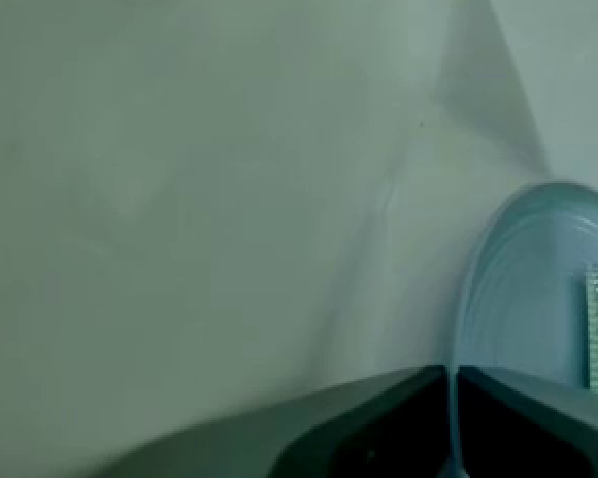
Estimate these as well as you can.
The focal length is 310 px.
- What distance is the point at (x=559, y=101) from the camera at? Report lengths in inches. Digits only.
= 4.9
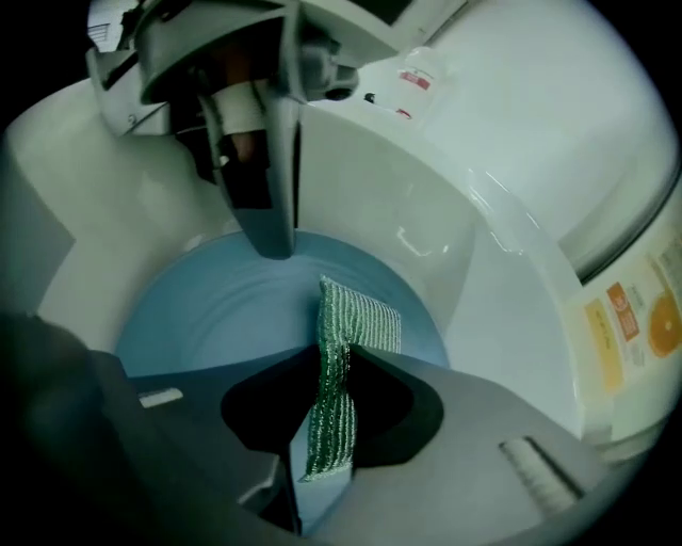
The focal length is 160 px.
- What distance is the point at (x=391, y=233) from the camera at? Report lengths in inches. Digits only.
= 6.8
